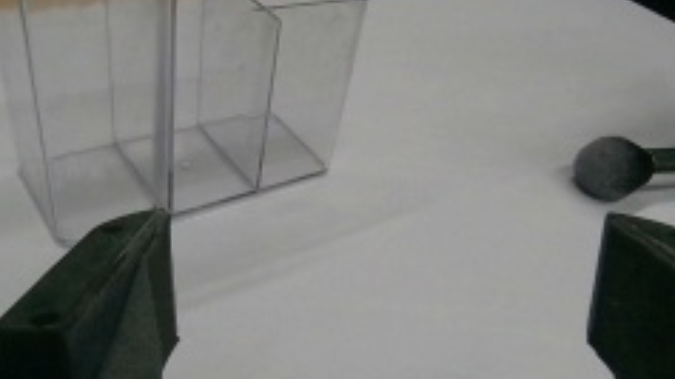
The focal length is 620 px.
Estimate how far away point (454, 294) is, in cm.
24.8
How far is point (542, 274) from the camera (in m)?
0.267
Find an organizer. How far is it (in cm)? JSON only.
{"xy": [178, 21], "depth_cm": 19.6}
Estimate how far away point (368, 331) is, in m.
0.226
